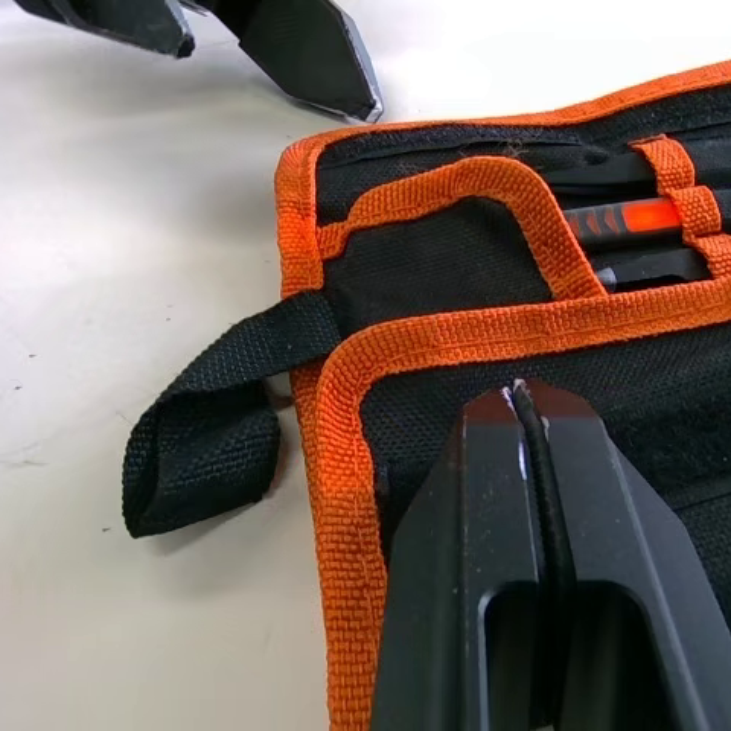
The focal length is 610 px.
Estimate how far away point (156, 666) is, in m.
0.097
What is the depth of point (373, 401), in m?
0.113
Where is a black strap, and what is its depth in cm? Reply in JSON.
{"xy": [201, 453], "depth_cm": 10.7}
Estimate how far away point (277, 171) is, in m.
0.157
